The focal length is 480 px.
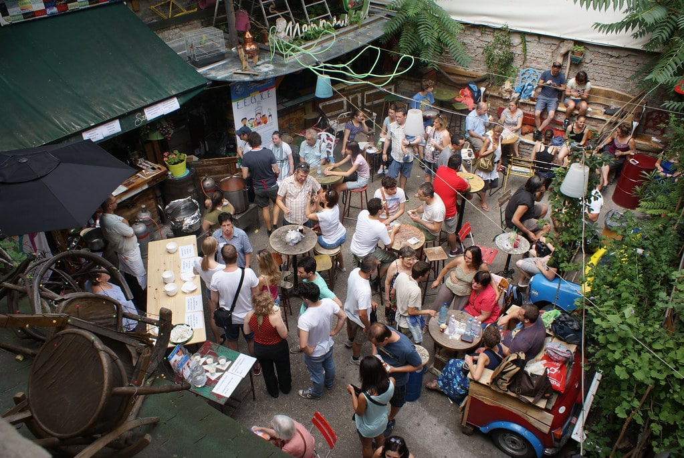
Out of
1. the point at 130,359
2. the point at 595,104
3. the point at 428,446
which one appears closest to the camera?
the point at 130,359

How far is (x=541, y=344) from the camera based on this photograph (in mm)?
5520

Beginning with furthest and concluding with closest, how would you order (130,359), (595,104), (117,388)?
1. (595,104)
2. (130,359)
3. (117,388)

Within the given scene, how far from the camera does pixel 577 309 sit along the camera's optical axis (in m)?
5.98

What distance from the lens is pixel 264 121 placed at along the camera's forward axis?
34.9ft

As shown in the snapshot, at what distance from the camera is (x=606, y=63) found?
11.1 metres

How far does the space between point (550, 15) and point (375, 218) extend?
7.94 m

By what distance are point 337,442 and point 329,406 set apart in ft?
1.59

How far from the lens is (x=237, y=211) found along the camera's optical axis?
9.02 metres

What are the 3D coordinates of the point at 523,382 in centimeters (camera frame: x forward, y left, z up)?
(501, -189, -159)

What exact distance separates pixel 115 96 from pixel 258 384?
5331 millimetres

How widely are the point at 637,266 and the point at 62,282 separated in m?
5.68

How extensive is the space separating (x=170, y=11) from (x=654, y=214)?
30.1 feet

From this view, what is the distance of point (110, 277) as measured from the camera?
20.6ft

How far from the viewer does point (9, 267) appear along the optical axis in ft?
14.1

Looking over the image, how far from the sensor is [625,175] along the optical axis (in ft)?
32.3

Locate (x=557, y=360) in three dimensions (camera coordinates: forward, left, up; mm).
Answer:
(5363, -2405, -1467)

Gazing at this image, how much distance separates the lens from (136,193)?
8617 mm

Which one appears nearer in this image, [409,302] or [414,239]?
[409,302]

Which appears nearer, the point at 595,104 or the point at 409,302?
the point at 409,302

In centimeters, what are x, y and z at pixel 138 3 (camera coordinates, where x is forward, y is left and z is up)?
(909, 385, 427)

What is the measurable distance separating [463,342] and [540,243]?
223 cm

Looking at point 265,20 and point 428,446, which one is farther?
point 265,20
